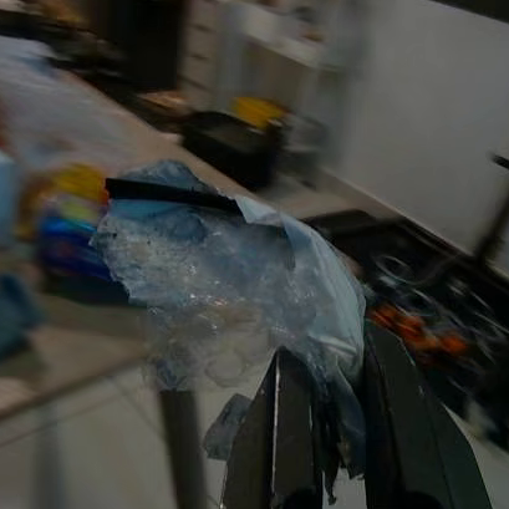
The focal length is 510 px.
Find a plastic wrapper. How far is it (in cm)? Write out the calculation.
Position in the image: (234, 288)
Edges: (213, 386), (283, 215)
Span in pixels = sqrt((283 - 213)**2 + (386 - 215)**2) = 185 px
Physical span ~ 4.3 cm
Depth = focal length * physical span / span in pixels = 510 * 4.3 / 185 = 11.9 cm
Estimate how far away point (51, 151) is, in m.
0.401
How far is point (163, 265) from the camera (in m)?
0.123
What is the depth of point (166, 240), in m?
0.126
